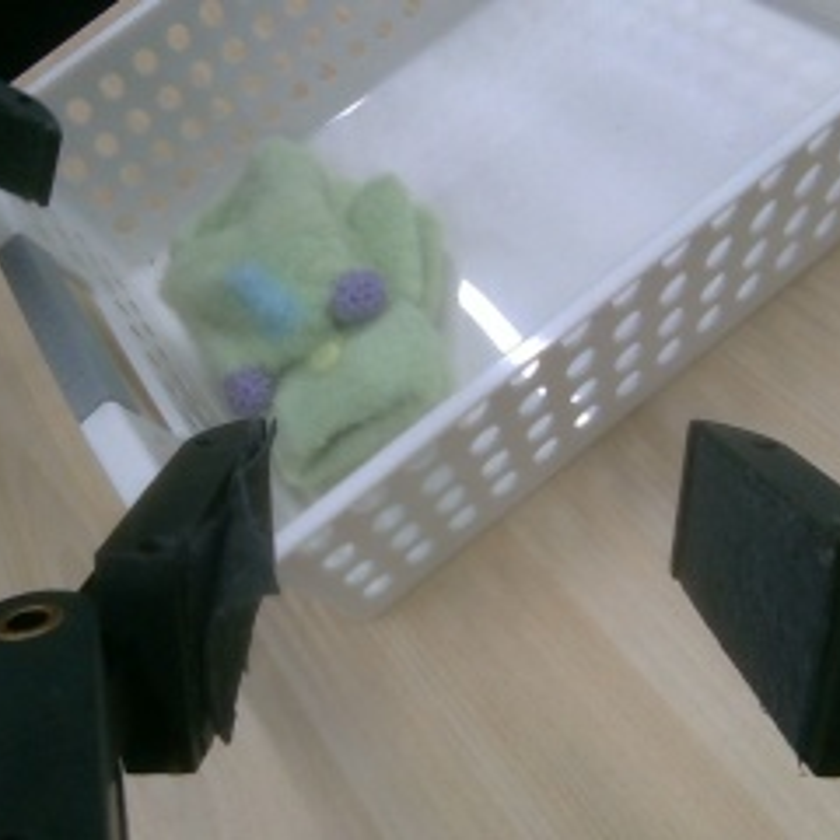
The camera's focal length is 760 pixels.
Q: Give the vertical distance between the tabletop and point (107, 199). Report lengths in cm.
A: 3.4
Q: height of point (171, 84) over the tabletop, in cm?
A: 5.3
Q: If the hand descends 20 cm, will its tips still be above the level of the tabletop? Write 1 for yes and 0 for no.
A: 0
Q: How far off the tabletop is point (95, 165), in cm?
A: 4.8
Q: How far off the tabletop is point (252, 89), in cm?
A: 3.2
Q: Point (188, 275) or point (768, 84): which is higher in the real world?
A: point (188, 275)
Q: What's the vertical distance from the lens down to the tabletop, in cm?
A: 21.8
